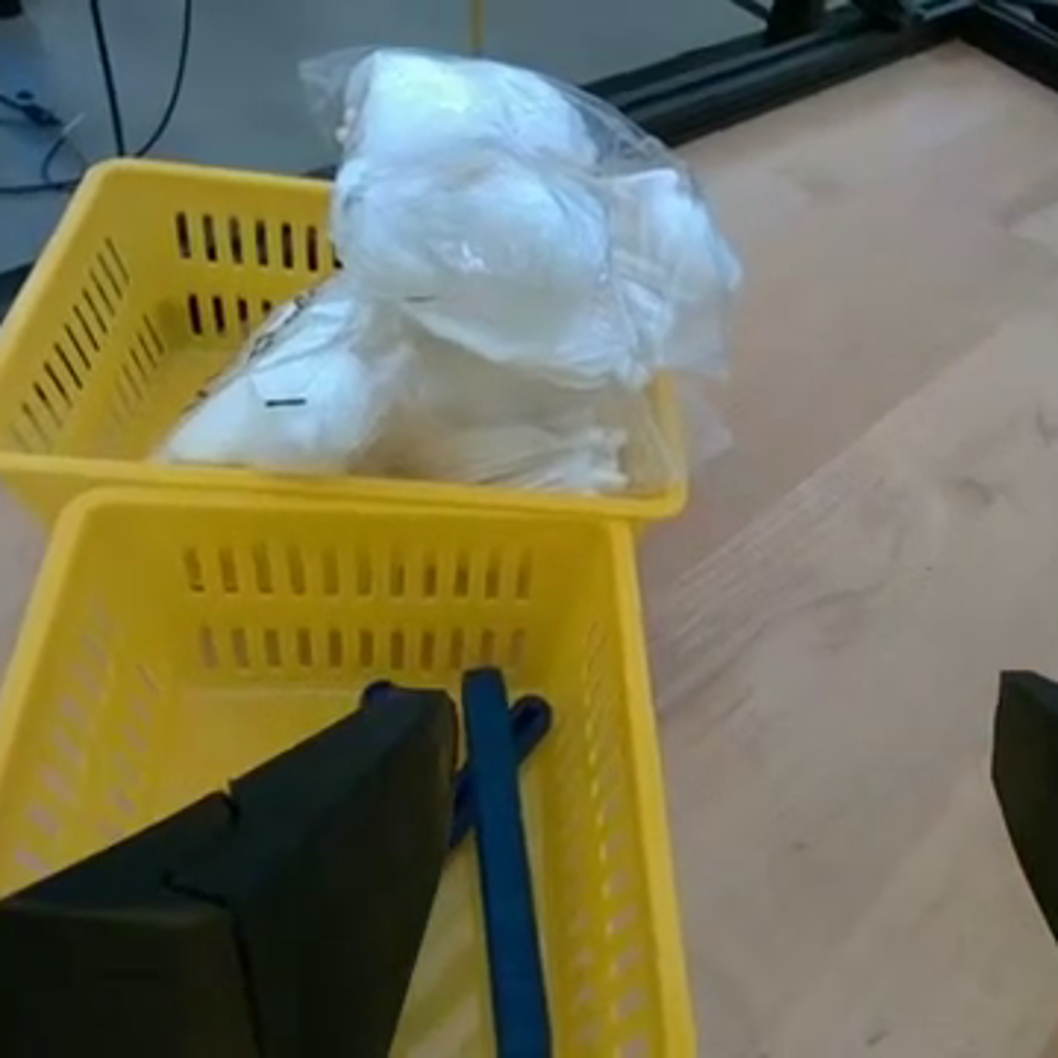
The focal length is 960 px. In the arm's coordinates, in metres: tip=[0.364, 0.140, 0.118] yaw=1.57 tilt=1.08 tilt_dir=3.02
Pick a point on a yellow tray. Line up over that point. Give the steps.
Yellow tray: at (157, 633)
Spot straight below the gripper: (579, 966)
Offset right in the picture ≈ -0.096 m
Offset up in the picture ≈ 0.063 m
Picture right, in the arm's axes = (cos(yaw), sin(yaw)) = (cos(1.57), sin(1.57)) = (0.001, 1.000)
Picture up, in the arm's axes = (-sin(yaw), cos(yaw)) = (-1.000, 0.001)
Move = offset right × picture right + offset up × picture up = -0.096 × (0.001, 1.000) + 0.063 × (-1.000, 0.001) = (-0.063, -0.096) m
New position = tip + move = (0.364, 0.140) + (-0.063, -0.096) = (0.301, 0.044) m
Distance to move = √((-0.063)² + (-0.096)²) = 0.115 m
Lined up before the move (within 0.02 m)? 0.115 ≥ 0.02, so no
